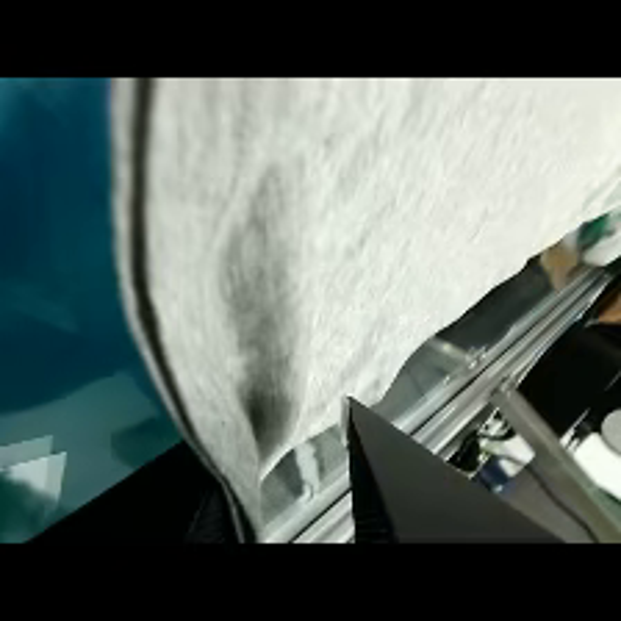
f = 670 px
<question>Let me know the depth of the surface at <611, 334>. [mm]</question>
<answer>It's about 696 millimeters away.</answer>
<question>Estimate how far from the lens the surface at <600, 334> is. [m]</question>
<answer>Maybe 0.698 meters.</answer>
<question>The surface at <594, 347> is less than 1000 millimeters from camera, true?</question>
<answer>Yes.</answer>
